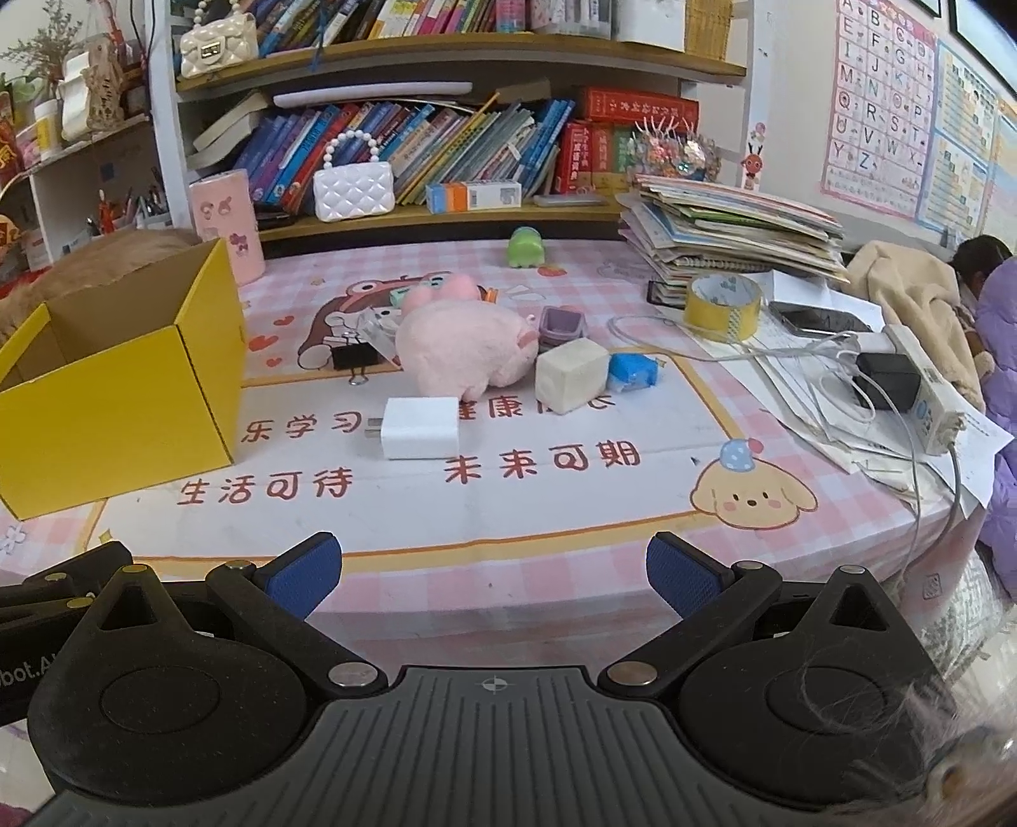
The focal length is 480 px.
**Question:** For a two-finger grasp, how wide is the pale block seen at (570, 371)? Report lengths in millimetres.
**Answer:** 62 millimetres

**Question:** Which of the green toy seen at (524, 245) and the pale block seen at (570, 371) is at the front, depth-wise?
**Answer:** The pale block

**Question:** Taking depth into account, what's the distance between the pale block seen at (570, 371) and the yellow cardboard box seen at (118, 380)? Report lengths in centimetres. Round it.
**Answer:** 31 centimetres

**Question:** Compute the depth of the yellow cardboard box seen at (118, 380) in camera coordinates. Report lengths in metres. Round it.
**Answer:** 0.24 metres

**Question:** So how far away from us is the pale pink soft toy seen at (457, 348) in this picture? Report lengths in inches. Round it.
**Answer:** 13 inches

